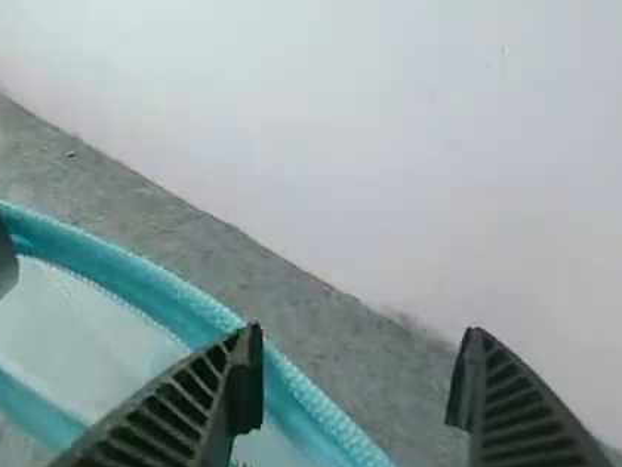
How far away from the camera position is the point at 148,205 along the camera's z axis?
1.535 feet

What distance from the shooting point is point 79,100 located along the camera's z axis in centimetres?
53.7

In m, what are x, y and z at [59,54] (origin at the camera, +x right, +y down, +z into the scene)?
(-0.200, -0.143, 0.535)

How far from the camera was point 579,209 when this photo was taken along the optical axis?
375 mm

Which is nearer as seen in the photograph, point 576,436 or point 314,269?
point 576,436

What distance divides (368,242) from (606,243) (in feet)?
0.479

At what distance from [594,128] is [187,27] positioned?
0.905 feet

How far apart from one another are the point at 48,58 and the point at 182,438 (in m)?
0.517

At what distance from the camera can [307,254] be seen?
18.31 inches

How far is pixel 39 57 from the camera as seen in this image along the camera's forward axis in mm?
547

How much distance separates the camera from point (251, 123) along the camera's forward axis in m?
0.464

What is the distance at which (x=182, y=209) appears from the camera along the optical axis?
47.4 centimetres

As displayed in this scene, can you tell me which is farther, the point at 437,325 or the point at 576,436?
the point at 437,325

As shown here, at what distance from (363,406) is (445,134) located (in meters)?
0.164

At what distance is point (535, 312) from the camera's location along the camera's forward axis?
0.415 metres

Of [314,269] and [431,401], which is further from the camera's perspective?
[314,269]

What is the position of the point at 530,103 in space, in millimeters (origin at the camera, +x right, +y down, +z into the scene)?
(121, -72, 364)

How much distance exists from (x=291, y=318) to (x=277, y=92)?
15.2 cm

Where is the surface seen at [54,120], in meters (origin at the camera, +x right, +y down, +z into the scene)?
(-0.211, -0.093, 0.551)

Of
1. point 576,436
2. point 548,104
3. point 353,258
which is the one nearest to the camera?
point 576,436

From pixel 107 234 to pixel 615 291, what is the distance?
30.9cm

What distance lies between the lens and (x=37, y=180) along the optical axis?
45.9 centimetres

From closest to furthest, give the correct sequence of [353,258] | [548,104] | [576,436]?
[576,436], [548,104], [353,258]
